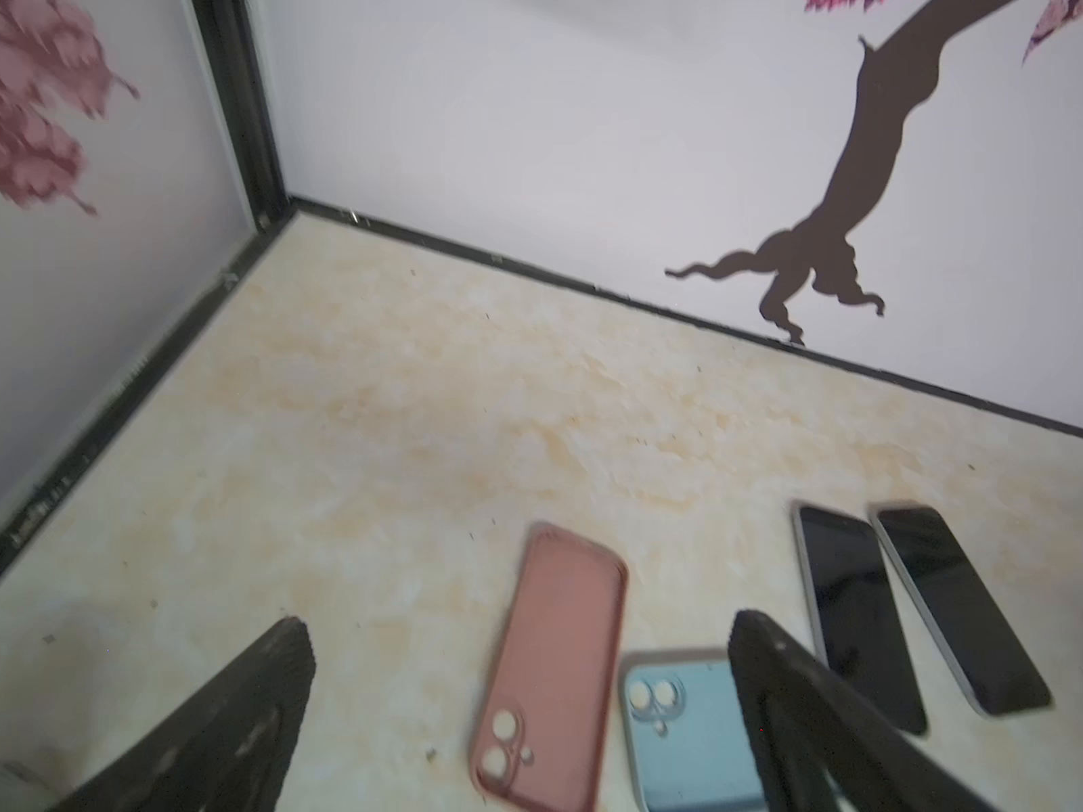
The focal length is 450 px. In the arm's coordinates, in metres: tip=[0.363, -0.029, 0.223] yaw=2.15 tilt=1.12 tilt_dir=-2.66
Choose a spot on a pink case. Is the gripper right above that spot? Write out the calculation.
Pink case: at (556, 653)
Spot straight below the gripper: (439, 716)
Gap right in the image ≈ 0.072 m
Gap up in the image ≈ 0.031 m
Image right, in the arm's axes = (cos(yaw), sin(yaw)) = (cos(2.15), sin(2.15)) = (-0.547, 0.837)
Image up, in the arm's axes = (-sin(yaw), cos(yaw)) = (-0.837, -0.547)
Move = gap right * image right + gap up * image up = 0.072 * (-0.547, 0.837) + 0.031 * (-0.837, -0.547) = (-0.065, 0.043) m
Target = tip + move = (0.363, -0.029) + (-0.065, 0.043) = (0.298, 0.014) m
Distance to move = sqrt((-0.065)^2 + 0.043^2) = 0.078 m
Lined up (within 0.02 m)? 0.078 >= 0.02, so no
